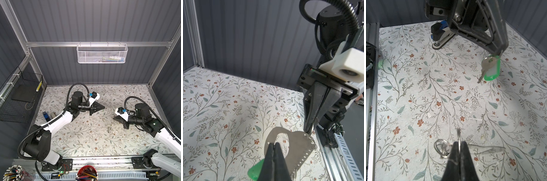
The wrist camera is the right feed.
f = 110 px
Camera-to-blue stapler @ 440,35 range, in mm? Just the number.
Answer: 458
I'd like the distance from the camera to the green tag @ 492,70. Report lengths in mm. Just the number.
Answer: 122
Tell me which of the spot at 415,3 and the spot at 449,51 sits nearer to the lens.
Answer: spot at 449,51
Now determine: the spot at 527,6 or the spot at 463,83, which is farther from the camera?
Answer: spot at 527,6
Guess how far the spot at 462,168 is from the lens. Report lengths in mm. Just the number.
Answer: 67
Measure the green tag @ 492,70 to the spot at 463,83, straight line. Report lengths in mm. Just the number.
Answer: 279
